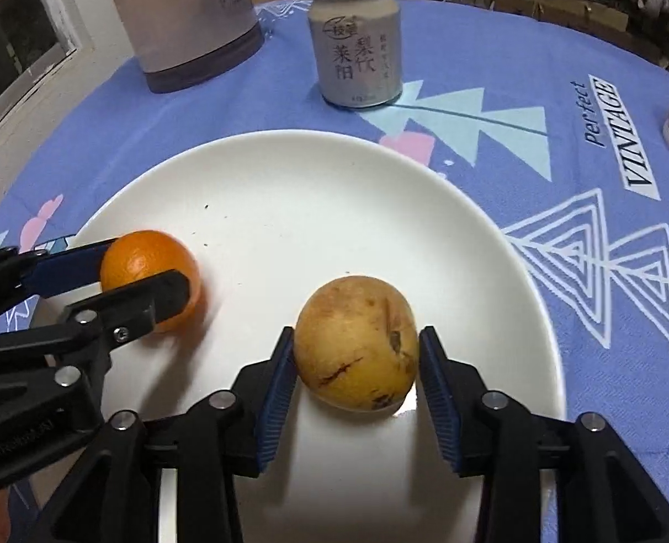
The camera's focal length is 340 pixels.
Input: Tell me the distance from the viewpoint to the spot at (x=475, y=240). Answer in mm. Answer in JSON.
Output: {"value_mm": 125}
Input: From where this photo was taken, how far away is the spot at (x=387, y=199) (mm)? Answer in JSON.
Output: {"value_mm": 151}
Input: Is the spot at (x=347, y=268) nearer to the camera than the spot at (x=188, y=146), or the other way round? Answer in JSON.
Output: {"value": "spot at (x=347, y=268)"}
Input: The spot at (x=212, y=113) is how far from the camera (mm)? Answer in JSON.
Output: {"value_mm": 260}
Input: Report the point-to-point distance between the spot at (x=286, y=92) and the spot at (x=475, y=240). Answer in mm. Answer in JSON.
Output: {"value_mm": 213}
Input: how far away is the spot at (x=493, y=171) from the camera in this shot
Answer in mm. Answer in JSON.
Output: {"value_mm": 185}
Input: Depth to the spot at (x=286, y=92), please. Answer in mm. Answer in JSON.
Output: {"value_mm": 255}
